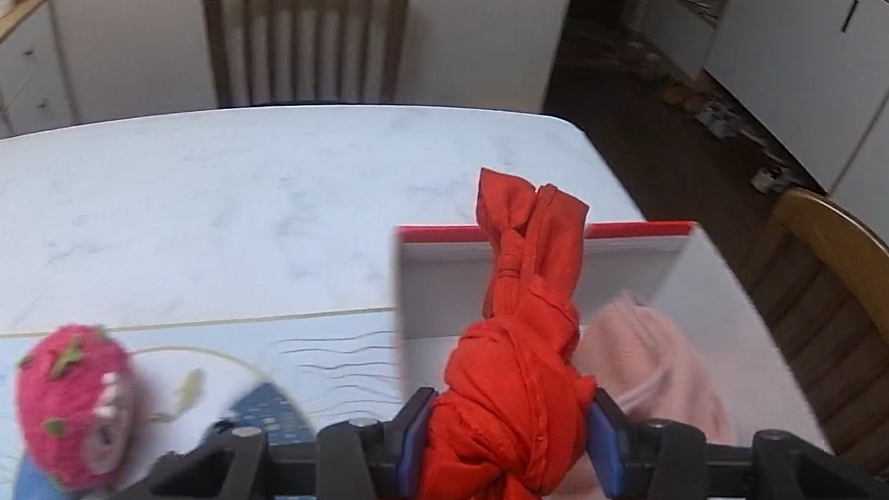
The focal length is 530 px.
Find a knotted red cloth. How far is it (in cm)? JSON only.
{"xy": [509, 421], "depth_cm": 11.2}
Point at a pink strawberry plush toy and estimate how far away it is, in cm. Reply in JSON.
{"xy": [76, 383], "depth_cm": 20.7}
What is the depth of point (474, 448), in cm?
11.4
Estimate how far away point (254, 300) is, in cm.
36.5
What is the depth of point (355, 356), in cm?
35.3
